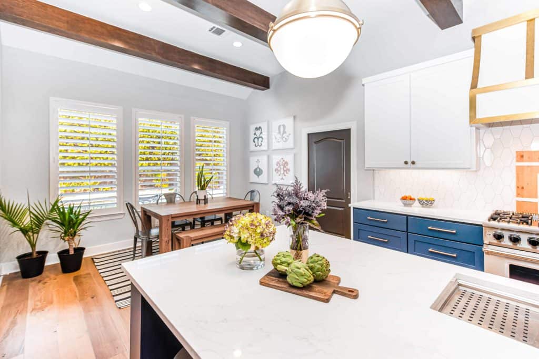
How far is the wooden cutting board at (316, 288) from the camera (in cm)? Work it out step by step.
Opposite edges: (259, 282), (358, 291)
True size ≈ 39.3 cm
Size in the image = √((358 − 259)² + (291 − 282)²) = 99 px
Focal length ≈ 260 px
Distance from the camera = focal length × true size ÷ size in the image = 260 × 39.3 ÷ 99 = 103.2 cm
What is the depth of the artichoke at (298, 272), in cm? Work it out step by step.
Opposite edges: (286, 278), (314, 278)
True size ≈ 11.0 cm
Size in the image = 314 − 286 = 28 px
Distance from the camera = focal length × true size ÷ size in the image = 260 × 11.0 ÷ 28 = 102.1 cm
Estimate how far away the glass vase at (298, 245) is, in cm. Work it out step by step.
Opposite edges: (300, 223), (300, 261)
True size ≈ 18.1 cm
Size in the image = 261 − 223 = 38 px
Distance from the camera = focal length × true size ÷ size in the image = 260 × 18.1 ÷ 38 = 123.8 cm
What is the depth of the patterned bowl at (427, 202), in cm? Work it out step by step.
Opposite edges: (417, 200), (434, 200)
True size ≈ 19.8 cm
Size in the image = 434 − 417 = 17 px
Distance from the camera = focal length × true size ÷ size in the image = 260 × 19.8 ÷ 17 = 302.8 cm
